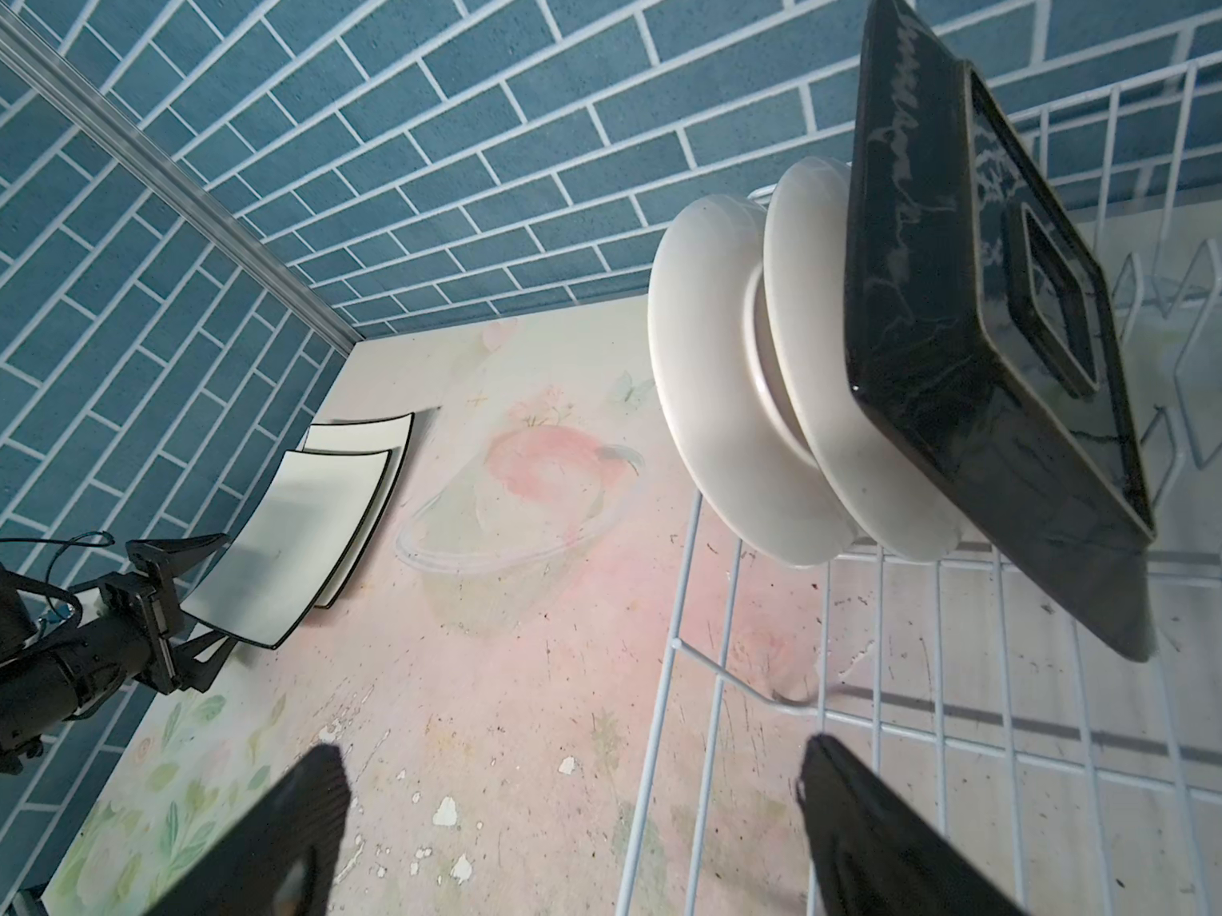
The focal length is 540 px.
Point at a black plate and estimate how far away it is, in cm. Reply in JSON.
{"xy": [980, 328], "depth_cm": 16.3}
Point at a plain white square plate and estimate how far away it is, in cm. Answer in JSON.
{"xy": [276, 567], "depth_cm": 63.3}
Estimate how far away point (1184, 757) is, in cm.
22.5
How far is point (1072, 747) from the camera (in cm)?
24.3
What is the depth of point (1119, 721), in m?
0.240
